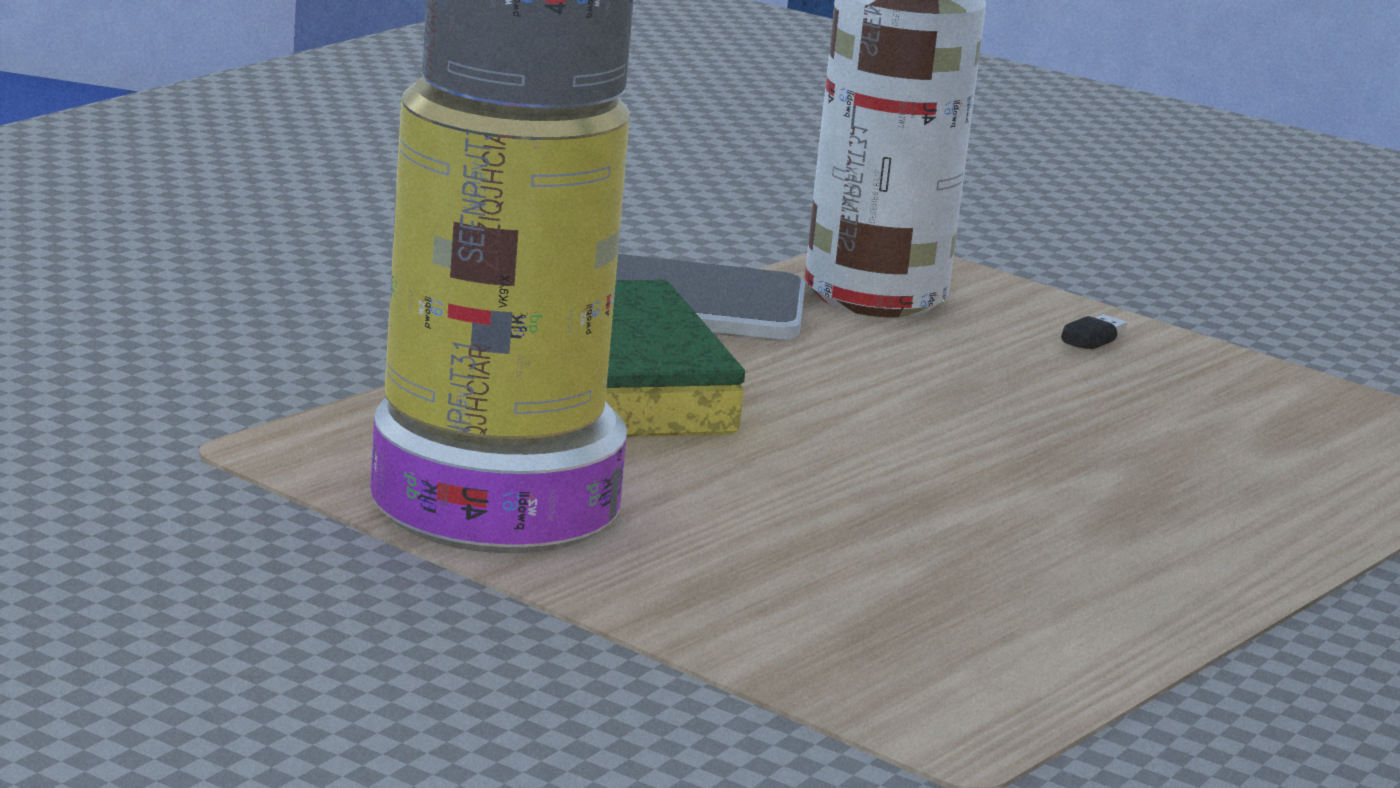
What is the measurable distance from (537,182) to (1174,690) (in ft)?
0.838

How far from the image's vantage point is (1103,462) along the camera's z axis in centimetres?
109.3

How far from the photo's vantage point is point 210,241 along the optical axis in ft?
4.081

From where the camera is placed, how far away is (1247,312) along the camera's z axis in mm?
1283

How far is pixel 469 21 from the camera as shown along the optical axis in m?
0.917

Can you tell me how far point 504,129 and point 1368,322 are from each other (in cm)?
51.1

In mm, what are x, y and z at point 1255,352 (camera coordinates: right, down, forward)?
(232, -17, 1228)

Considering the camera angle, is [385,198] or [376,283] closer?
[376,283]

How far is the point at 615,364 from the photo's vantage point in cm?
106.9

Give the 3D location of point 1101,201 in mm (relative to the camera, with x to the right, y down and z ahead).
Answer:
(195, -93, 1425)

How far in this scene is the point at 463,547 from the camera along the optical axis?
37.98 inches

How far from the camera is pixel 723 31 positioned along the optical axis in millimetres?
1679

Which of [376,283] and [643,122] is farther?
[643,122]

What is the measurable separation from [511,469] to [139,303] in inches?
10.75

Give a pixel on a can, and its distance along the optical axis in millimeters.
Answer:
(498,485), 953 millimeters

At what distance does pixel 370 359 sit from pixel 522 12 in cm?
25.2

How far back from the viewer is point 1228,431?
113.6 centimetres

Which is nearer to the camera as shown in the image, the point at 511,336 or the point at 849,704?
the point at 849,704
